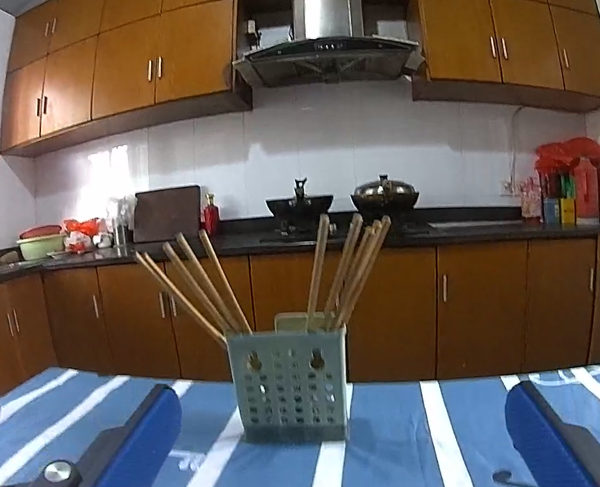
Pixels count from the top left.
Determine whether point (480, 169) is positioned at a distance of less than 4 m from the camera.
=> yes
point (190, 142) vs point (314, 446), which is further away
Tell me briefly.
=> Between point (314, 446) and point (190, 142), the one that lies farther from the camera is point (190, 142).
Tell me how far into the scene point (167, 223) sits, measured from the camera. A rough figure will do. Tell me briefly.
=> The camera sees point (167, 223) at a depth of 2.1 m.
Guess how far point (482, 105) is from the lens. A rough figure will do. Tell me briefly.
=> Seen from the camera, point (482, 105) lies at a depth of 2.0 m.
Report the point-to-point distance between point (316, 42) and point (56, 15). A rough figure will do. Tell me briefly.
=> The segment joining point (316, 42) and point (56, 15) has a length of 1.7 m.
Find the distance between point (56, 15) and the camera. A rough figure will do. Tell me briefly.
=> The distance from the camera to point (56, 15) is 1.8 m.
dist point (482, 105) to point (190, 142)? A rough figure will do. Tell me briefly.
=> The vector from point (482, 105) to point (190, 142) has a length of 1.7 m.
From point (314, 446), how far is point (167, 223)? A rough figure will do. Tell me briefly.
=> Point (314, 446) and point (167, 223) sit about 1.9 m from each other.
